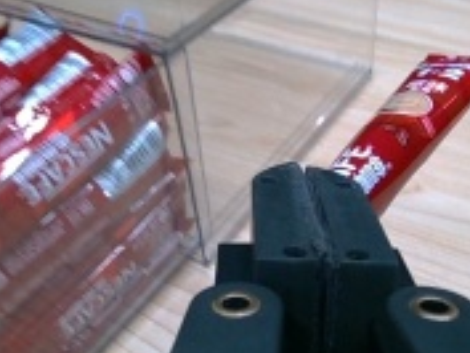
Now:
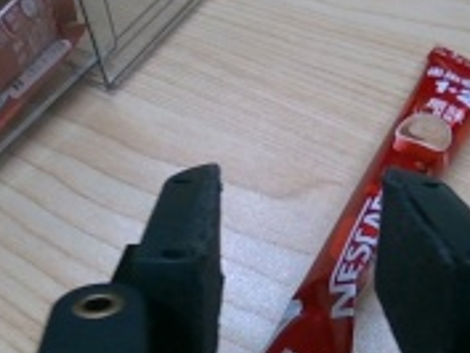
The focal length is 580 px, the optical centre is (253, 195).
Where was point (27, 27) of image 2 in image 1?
[159, 228]
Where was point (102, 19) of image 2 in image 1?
[205, 219]
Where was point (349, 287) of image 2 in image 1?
out of view
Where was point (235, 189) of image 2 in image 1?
hidden
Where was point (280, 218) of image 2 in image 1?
out of view
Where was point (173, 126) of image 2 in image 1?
hidden
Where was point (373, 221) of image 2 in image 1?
out of view
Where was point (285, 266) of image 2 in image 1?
out of view
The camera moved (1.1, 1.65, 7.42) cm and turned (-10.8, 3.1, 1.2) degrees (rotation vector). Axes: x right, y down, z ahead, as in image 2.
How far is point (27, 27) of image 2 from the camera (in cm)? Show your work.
Same point in image 1: (159, 228)
Lens distortion: small
With the camera's turn undone = (159, 228) rotated by (10.8, -3.1, -1.2) degrees = (125, 120)
Parallax in x = 125 - 27 = 98 px
Pixels from centre = 125 - 253 = -128 px
Depth = (focal length · move right - pixels from centre · move ahead) / parallax = (580 · 1.1 - (-128) · 7.42) / 98 = (638 - (-949.76)) / 98 = 1587.76 / 98 = 16.2 cm
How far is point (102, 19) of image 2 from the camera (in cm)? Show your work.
Same point in image 1: (205, 219)
Lens distortion: small
With the camera's turn undone = (205, 219) rotated by (10.8, -3.1, -1.2) degrees = (172, 110)
Parallax in y = 110 - 19 = 91 px
Pixels from centre = 110 - 195 = -85 px
Depth = (focal length · move down - pixels from centre · move ahead) / parallax = (580 · 1.65 - (-85) · 7.42) / 91 = (957 - (-630.7)) / 91 = 1587.7 / 91 = 17.4 cm
